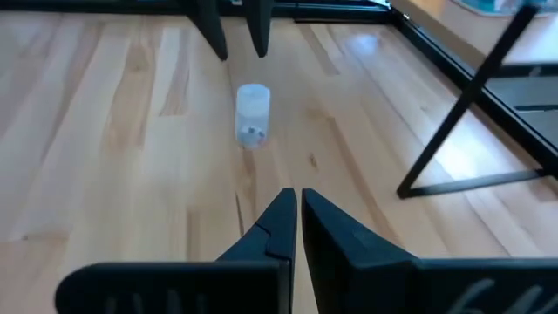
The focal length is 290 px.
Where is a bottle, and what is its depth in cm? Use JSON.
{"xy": [253, 94], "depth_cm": 27.9}
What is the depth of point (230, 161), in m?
0.289
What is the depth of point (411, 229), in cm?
25.7
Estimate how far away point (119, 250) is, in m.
0.217
